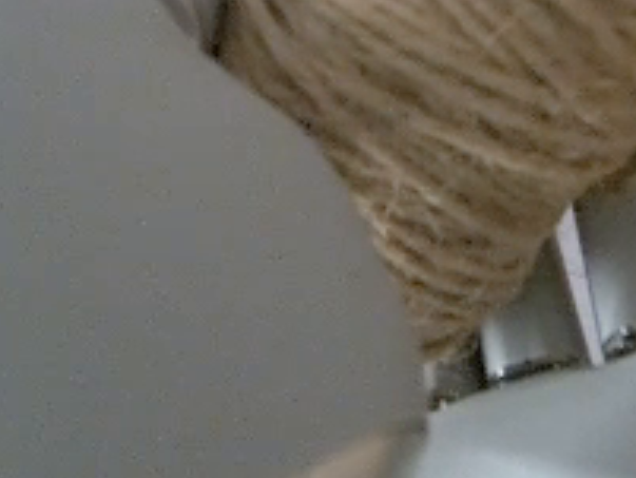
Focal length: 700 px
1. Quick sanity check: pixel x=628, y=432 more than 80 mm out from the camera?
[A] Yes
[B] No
[B] No
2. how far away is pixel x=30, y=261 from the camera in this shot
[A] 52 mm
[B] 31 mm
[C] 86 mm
[A] 52 mm
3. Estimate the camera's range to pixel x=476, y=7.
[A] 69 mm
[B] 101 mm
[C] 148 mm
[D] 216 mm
[A] 69 mm
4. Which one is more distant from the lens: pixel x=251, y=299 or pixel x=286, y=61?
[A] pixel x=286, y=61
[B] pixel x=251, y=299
[A] pixel x=286, y=61
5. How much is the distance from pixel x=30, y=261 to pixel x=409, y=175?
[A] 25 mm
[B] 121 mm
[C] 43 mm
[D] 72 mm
[C] 43 mm
